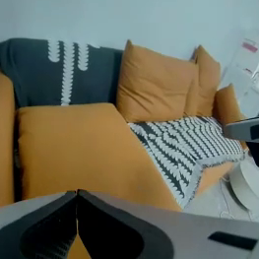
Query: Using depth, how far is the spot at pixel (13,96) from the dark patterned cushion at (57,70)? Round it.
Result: Estimated: 9 inches.
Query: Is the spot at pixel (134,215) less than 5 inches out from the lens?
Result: Yes
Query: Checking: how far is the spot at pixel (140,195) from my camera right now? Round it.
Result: Maybe 13 inches.
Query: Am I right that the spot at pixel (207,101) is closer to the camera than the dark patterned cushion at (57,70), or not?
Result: No
